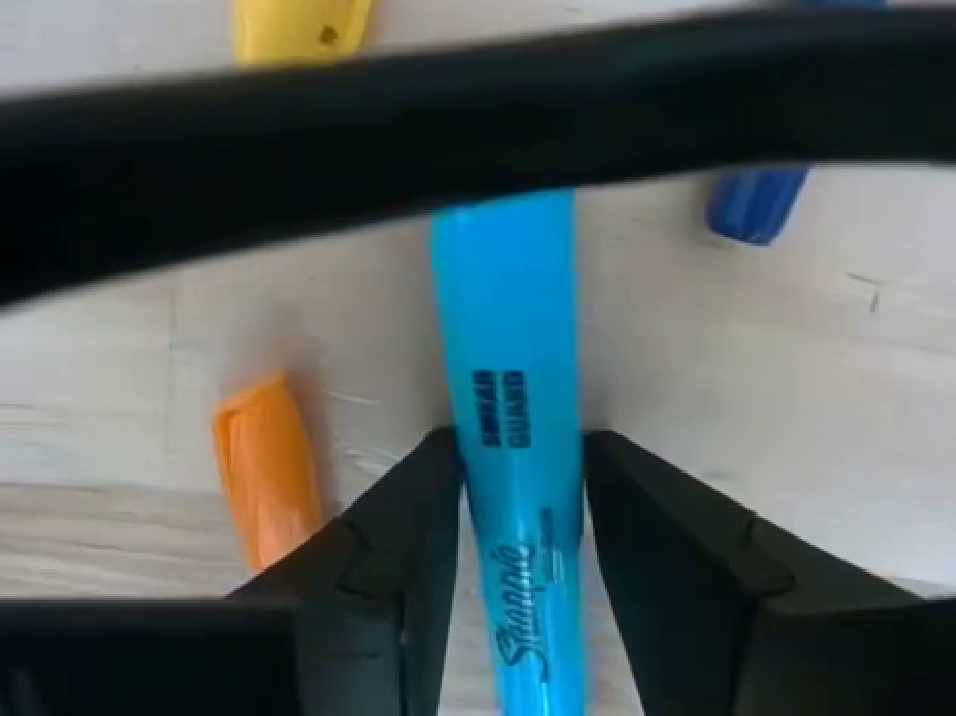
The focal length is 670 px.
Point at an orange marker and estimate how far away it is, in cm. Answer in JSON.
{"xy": [265, 457], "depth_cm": 8.8}
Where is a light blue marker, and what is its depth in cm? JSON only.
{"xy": [502, 242], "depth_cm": 8.2}
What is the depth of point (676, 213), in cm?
7.9
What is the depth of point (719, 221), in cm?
7.9
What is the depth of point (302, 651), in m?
0.04
